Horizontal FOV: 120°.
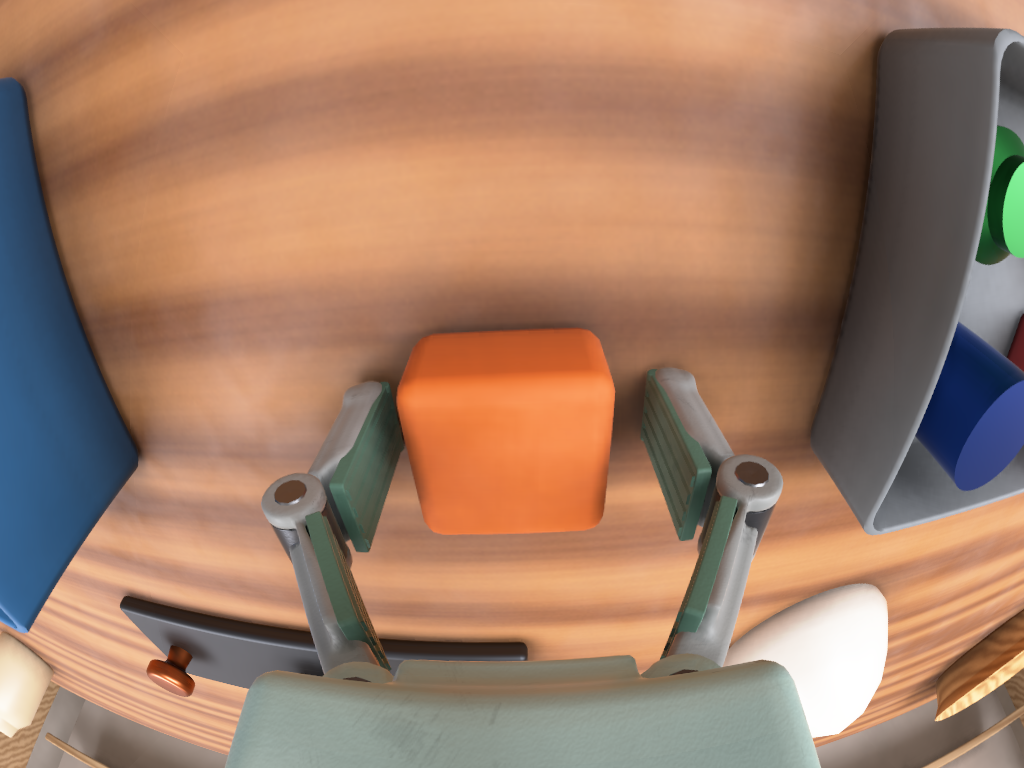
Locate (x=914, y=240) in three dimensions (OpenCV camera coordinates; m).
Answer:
(0.097, -0.035, 0.086)

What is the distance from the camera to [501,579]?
188mm

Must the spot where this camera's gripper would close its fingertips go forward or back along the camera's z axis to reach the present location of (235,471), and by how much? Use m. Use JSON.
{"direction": "forward", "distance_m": 0.024}

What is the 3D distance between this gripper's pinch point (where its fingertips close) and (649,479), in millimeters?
54

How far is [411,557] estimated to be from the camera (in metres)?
0.181

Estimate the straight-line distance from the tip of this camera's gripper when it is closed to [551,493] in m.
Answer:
0.025

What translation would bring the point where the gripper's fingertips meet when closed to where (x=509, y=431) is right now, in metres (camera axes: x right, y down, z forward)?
(-0.003, -0.001, -0.029)

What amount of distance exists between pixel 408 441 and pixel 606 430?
46mm

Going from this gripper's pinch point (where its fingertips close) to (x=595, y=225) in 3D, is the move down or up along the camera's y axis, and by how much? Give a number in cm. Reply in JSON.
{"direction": "up", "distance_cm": 5.1}

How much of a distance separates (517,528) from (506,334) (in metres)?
0.051

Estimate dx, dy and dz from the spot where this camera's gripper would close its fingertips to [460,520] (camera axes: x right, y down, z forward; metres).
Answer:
(-0.016, 0.024, -0.013)

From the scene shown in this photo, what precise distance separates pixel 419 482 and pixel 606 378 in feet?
0.170

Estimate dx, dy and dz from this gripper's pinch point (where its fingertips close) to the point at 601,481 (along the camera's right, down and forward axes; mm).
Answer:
(20, 12, -19)

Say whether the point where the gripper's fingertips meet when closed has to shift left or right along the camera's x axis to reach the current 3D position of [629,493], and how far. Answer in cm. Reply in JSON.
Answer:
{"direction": "right", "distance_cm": 3.8}

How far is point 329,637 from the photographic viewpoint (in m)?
0.074

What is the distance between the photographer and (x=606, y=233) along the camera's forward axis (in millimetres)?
115

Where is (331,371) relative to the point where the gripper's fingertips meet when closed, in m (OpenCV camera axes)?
(-0.055, -0.015, 0.001)

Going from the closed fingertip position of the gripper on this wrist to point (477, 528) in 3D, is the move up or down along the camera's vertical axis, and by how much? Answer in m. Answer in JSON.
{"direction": "down", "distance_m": 0.026}

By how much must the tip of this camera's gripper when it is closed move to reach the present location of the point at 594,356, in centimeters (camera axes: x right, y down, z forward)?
(1.7, -1.8, -2.4)

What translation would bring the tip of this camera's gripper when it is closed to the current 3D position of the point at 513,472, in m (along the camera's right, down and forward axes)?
(-0.002, 0.009, -0.022)
